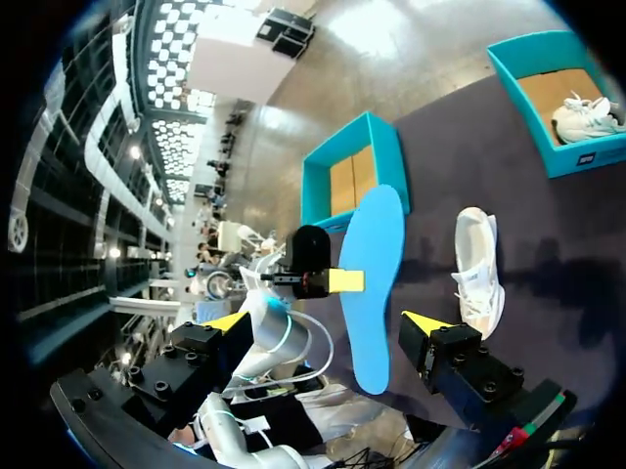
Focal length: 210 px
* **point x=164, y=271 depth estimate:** 19.6 feet
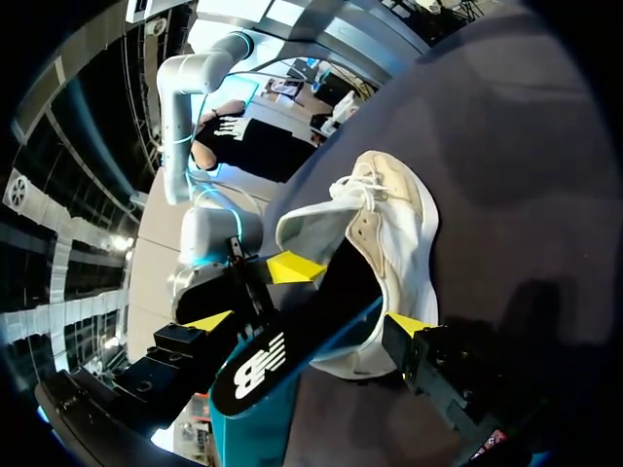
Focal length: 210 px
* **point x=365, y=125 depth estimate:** 1.3 feet
